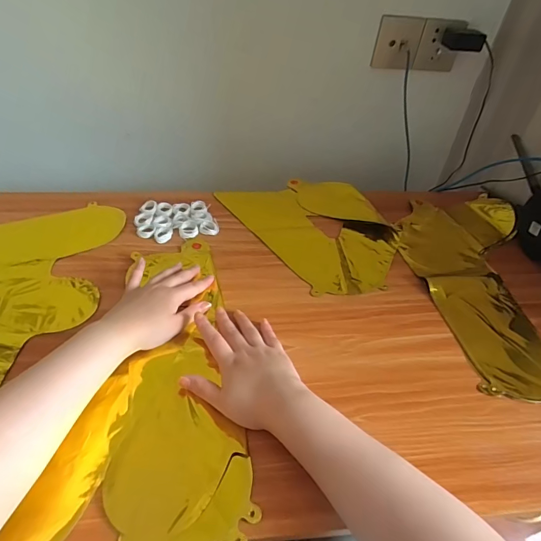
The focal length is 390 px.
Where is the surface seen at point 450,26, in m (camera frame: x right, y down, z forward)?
(0.335, -0.456, 0.720)

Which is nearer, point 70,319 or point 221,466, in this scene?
point 221,466

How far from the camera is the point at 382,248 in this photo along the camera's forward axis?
635 mm

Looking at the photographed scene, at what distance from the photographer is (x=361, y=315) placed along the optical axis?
0.53 m

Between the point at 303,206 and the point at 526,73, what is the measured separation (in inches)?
17.55

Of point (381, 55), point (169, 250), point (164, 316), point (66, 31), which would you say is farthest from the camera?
point (66, 31)

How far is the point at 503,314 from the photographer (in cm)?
55.0

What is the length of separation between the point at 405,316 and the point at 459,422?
0.486ft

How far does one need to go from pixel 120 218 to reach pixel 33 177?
402mm

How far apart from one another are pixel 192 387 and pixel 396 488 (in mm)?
225

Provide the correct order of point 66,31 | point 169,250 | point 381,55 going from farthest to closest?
point 66,31, point 381,55, point 169,250

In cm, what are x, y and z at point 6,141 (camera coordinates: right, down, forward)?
(-58.0, -28.4, 84.6)

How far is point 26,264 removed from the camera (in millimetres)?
567

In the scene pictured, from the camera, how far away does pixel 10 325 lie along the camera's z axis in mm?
491

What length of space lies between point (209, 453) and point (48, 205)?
534mm

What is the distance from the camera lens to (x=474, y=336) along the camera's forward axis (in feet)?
1.73

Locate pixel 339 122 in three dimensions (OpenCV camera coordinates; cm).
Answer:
(15.0, -32.3, 83.8)

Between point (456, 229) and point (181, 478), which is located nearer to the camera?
point (181, 478)

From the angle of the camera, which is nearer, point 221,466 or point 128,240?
point 221,466

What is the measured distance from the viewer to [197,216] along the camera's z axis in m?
0.66

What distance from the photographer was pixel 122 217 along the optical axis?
2.138ft

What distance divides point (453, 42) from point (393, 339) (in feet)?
1.97

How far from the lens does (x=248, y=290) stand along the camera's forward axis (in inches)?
22.08
